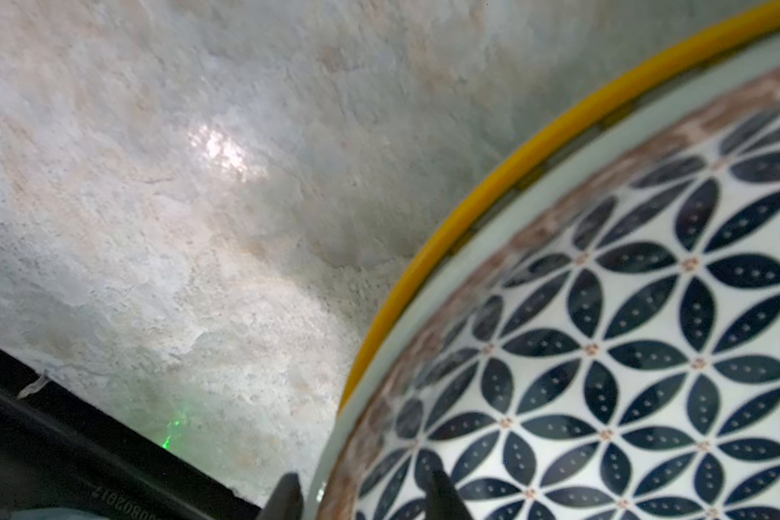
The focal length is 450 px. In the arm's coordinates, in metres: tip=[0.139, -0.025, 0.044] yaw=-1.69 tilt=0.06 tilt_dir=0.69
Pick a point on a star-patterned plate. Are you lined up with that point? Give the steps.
Star-patterned plate: pixel (706, 402)
Where the gripper would land: (360, 495)
Error right in the image ≈ 0.085 m
Error up in the image ≈ 0.006 m
Image right, in the arm's axes = (cos(yaw), sin(yaw)) = (cos(-1.69), sin(-1.69)) = (-0.119, -0.993)
Image up, in the arm's axes = (-sin(yaw), cos(yaw)) = (0.993, -0.119)
Move = error right * image right + error up * image up = 0.085 * (-0.119, -0.993) + 0.006 * (0.993, -0.119) = (-0.004, -0.085) m
Target = tip + move = (0.139, -0.025) + (-0.004, -0.085) = (0.135, -0.110) m
Length of the move = sqrt((-0.004)^2 + (-0.085)^2) = 0.085 m
Lined up (within 0.02 m)? 0.085 >= 0.02, so no
